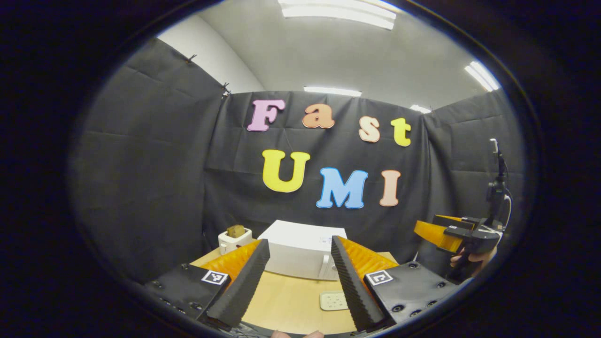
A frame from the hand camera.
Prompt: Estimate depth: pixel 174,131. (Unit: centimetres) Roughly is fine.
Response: About 76 centimeters from the camera.

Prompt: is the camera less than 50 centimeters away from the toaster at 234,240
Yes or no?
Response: no

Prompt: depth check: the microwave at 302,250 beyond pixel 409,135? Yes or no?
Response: no

